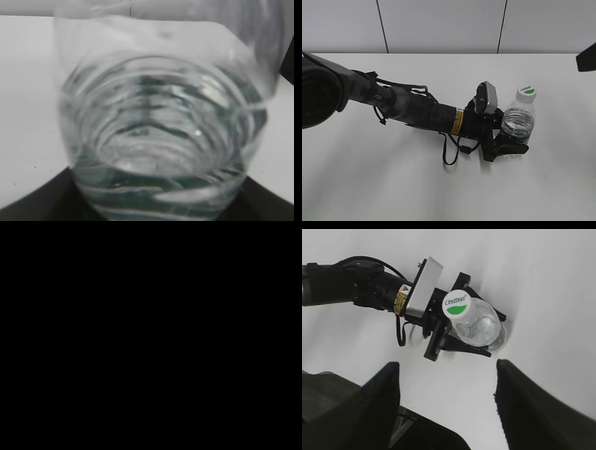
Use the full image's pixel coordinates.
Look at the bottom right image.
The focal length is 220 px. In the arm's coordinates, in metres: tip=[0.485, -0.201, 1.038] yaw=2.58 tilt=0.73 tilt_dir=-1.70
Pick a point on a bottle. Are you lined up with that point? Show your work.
Bottle: pixel (479, 327)
Going straight down, the gripper lands at: (503, 380)
Gap right in the picture: about -0.010 m
Gap up in the picture: about 0.060 m
Picture right, in the arm's axes = (cos(yaw), sin(yaw)) = (cos(2.58), sin(2.58)) = (-0.846, 0.533)
Picture up, in the arm's axes = (-sin(yaw), cos(yaw)) = (-0.533, -0.846)
Move = gap right * picture right + gap up * picture up = -0.010 * (-0.846, 0.533) + 0.060 * (-0.533, -0.846) = (-0.024, -0.056) m
Goal = tip + move = (0.485, -0.201) + (-0.024, -0.056) = (0.461, -0.257) m
Distance to move = sqrt((-0.024)^2 + (-0.056)^2) = 0.061 m
Lined up (within 0.02 m)? 0.061 >= 0.02, so no
